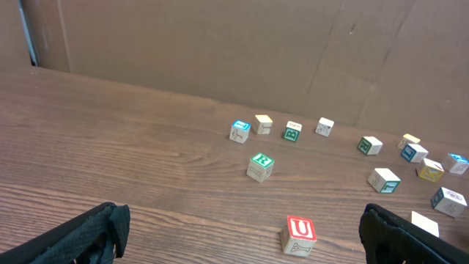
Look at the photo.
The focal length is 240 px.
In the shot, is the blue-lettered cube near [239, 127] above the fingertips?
yes

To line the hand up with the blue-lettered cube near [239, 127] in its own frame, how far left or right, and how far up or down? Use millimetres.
right 9, down 116

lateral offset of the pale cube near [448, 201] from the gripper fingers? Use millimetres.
right 338

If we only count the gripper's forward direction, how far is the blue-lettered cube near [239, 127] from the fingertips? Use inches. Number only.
13.3

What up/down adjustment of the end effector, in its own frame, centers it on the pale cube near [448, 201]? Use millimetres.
down 188

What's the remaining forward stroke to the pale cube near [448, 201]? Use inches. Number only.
8.5

